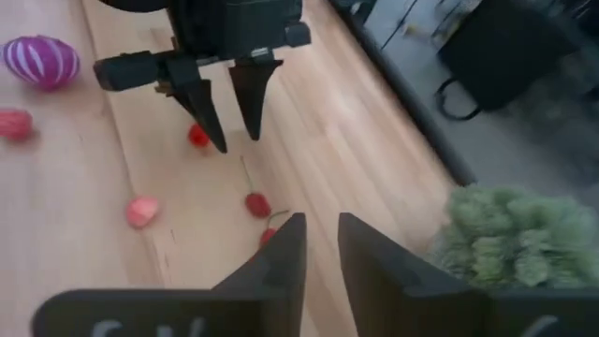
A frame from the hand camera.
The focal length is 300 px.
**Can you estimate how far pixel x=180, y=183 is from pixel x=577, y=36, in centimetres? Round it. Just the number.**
237

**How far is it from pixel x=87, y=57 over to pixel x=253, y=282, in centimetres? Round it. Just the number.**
38

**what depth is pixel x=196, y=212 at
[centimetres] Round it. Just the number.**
29

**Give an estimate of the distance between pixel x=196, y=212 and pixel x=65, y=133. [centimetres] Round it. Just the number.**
14

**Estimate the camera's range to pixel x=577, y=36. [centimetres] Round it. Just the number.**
173

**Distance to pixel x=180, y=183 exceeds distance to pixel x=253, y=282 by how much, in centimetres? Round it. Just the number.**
24

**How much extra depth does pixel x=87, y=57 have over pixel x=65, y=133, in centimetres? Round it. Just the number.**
5

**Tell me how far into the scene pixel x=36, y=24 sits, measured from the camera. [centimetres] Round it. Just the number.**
33

